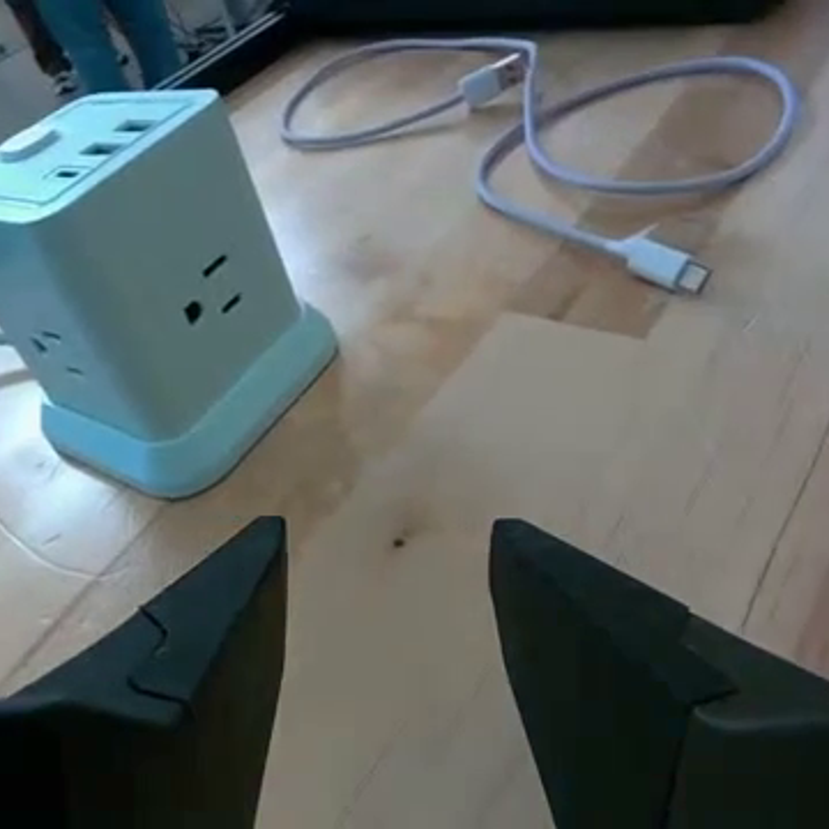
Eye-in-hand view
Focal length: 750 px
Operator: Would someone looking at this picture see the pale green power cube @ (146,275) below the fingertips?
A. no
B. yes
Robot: A. no
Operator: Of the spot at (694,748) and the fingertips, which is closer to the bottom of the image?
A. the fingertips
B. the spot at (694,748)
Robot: B. the spot at (694,748)
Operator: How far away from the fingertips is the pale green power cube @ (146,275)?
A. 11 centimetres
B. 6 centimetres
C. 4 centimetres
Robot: A. 11 centimetres
